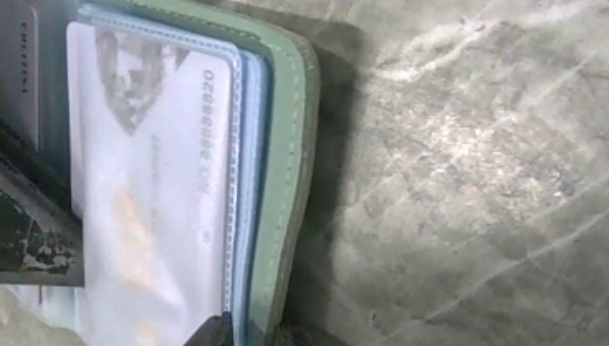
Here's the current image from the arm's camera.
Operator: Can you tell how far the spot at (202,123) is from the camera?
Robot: 5.5in, roughly.
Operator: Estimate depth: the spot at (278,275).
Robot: About 5.5in.
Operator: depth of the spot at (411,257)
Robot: I'd say 5.0in.
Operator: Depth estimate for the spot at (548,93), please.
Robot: 4.1in, roughly.
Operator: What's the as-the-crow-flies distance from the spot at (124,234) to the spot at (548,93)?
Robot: The distance is about 4.0in.
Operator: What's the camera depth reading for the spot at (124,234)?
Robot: Somewhere near 6.5in.
